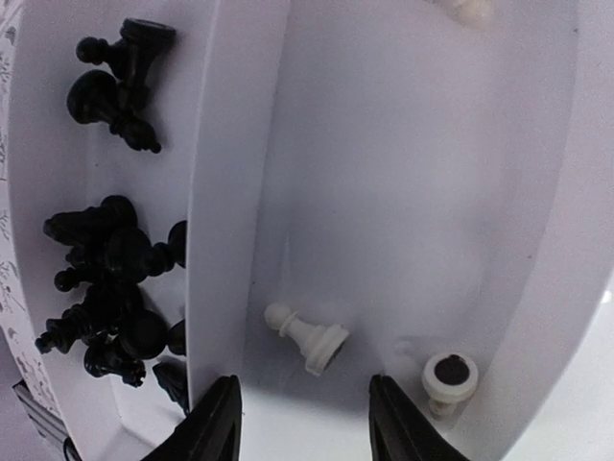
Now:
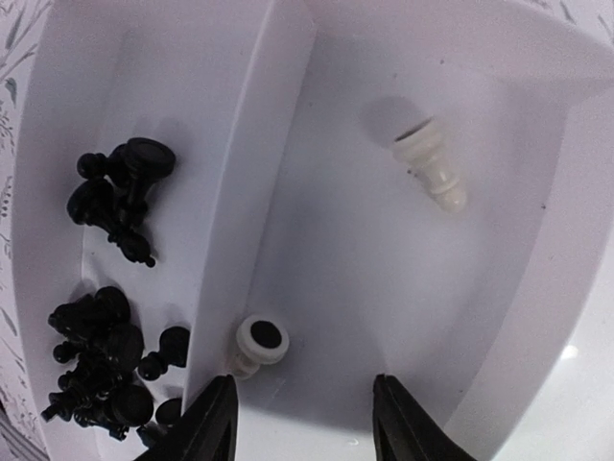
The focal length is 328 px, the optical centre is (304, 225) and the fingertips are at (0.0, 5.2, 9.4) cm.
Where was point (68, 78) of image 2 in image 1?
out of view
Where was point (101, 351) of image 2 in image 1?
[104, 265]
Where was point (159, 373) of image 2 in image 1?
[164, 269]
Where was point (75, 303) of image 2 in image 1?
[76, 211]
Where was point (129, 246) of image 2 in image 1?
[130, 131]
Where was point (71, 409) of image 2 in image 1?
[70, 340]
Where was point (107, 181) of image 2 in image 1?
[108, 72]
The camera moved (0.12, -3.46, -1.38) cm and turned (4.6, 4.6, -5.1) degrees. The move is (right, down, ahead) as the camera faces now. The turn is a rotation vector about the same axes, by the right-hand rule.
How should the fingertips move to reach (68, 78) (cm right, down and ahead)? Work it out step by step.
Same point in image 1: out of view, so can't triangulate
Depth by eye ≈ 8.6 cm
Right of the camera ≈ -8.3 cm
Down from the camera ≈ -5.2 cm
Offset = (right, down, depth) - fingertips = (-8.3, -5.2, 8.6) - (0.0, 5.2, 9.4) = (-8.3, -10.4, -0.8) cm
If I closed now, would that point be between the fingertips? no
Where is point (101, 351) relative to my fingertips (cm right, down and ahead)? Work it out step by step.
Same point in image 1: (104, 265)
Lens distortion: too large to triangulate
Depth by eye ≈ 10.8 cm
Right of the camera ≈ -8.2 cm
Down from the camera ≈ 5.0 cm
Offset = (right, down, depth) - fingertips = (-8.2, 5.0, 10.8) - (0.0, 5.2, 9.4) = (-8.2, -0.2, 1.4) cm
If I closed now, would that point be between the fingertips? no
